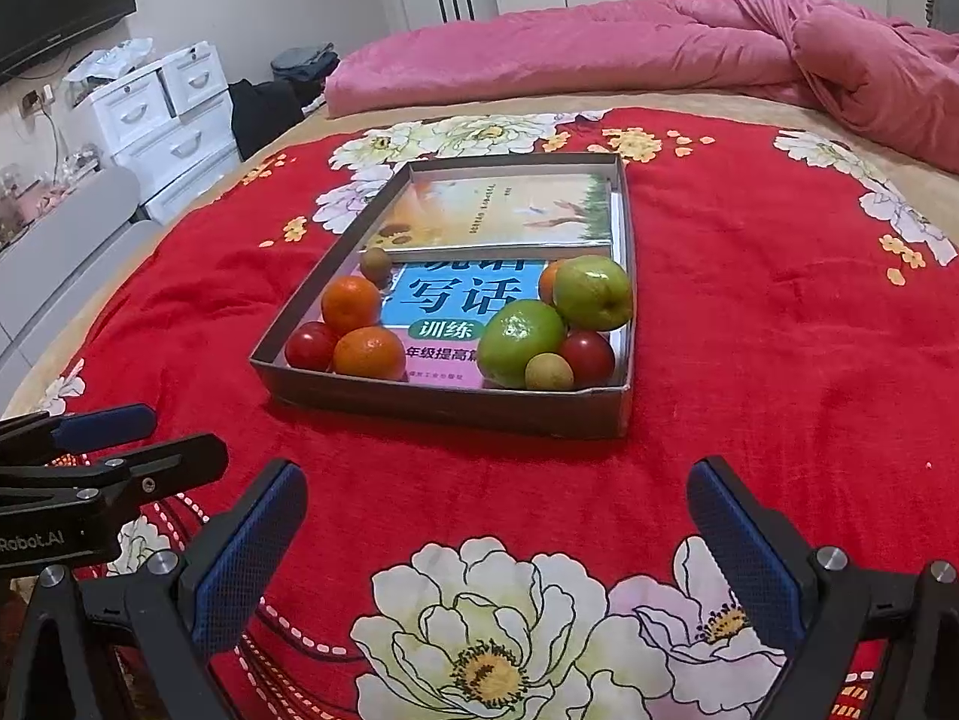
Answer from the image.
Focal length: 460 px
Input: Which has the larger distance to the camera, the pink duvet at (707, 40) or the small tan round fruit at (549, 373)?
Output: The pink duvet is deeper.
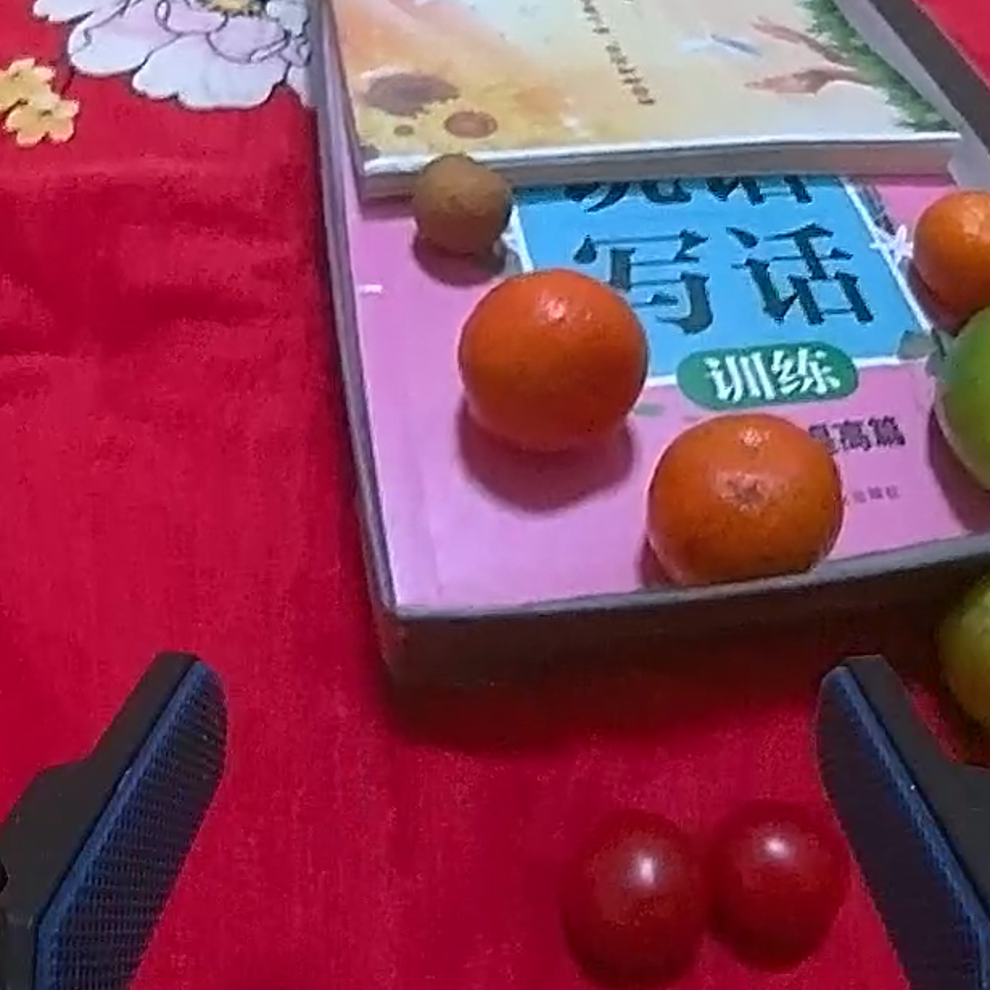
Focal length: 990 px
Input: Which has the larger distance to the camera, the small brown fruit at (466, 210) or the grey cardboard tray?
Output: The small brown fruit is deeper.
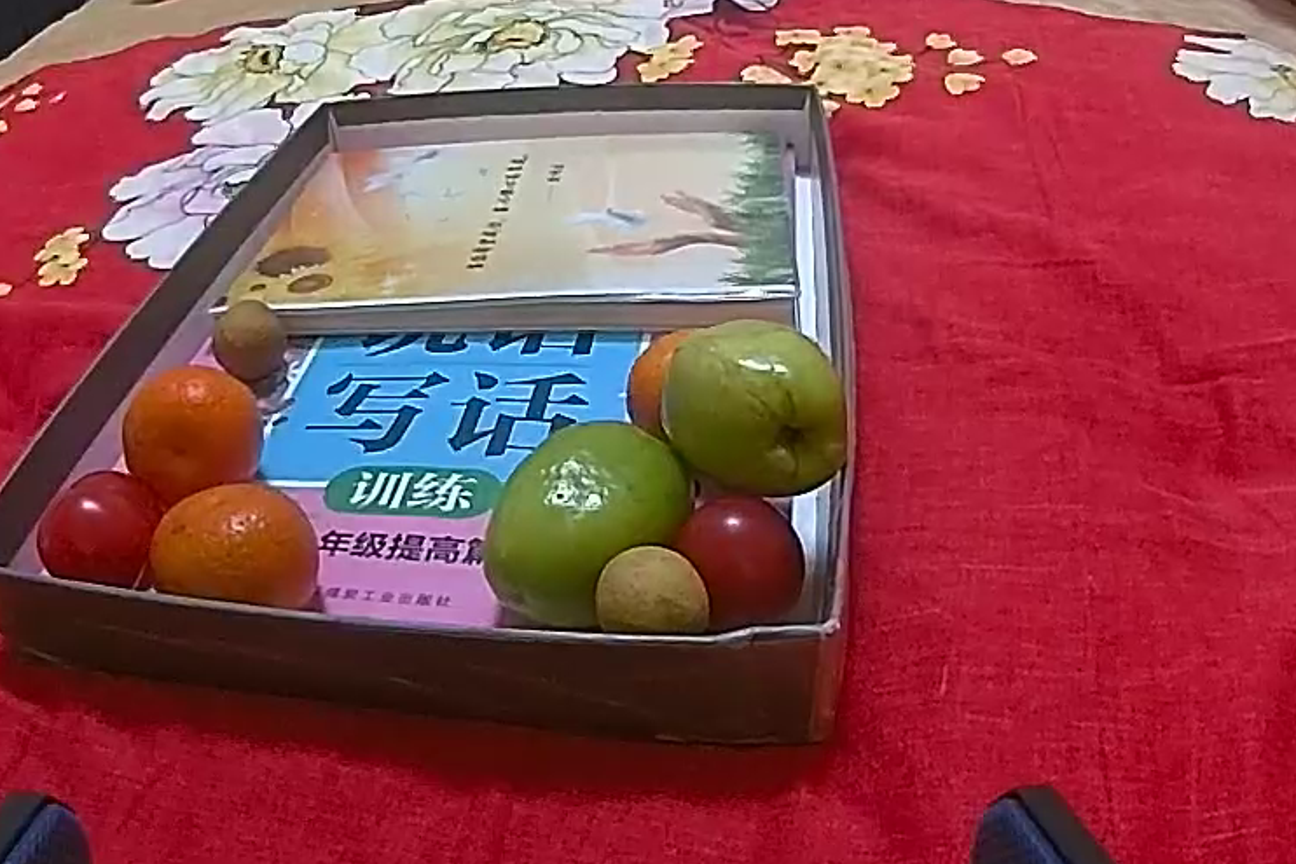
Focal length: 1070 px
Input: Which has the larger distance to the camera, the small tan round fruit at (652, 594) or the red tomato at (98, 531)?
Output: The red tomato is deeper.
